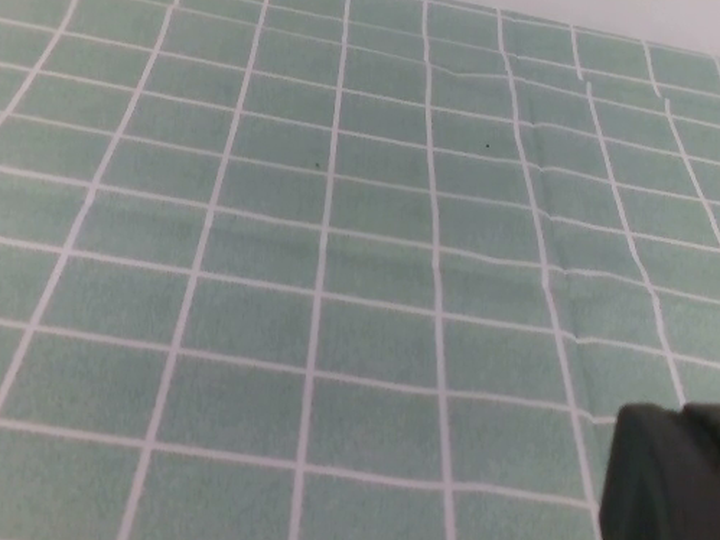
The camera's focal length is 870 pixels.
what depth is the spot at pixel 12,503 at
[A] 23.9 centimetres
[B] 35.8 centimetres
A
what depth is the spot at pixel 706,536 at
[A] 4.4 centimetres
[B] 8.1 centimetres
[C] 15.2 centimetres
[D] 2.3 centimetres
B
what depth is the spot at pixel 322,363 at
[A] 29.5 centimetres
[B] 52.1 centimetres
A
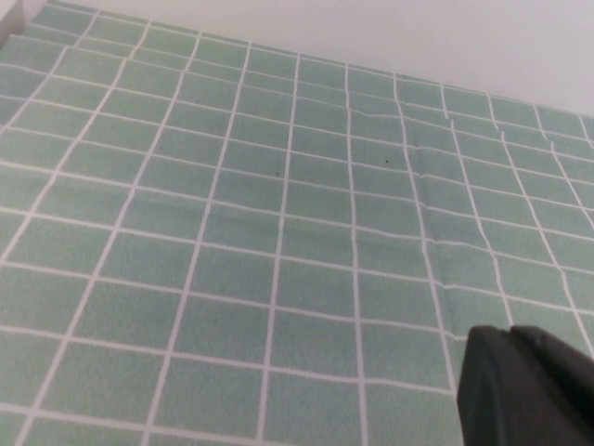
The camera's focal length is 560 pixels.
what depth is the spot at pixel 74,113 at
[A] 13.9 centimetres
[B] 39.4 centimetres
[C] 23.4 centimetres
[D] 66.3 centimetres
B
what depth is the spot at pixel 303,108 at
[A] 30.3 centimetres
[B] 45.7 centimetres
B
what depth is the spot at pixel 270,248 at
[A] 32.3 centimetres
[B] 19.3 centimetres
A
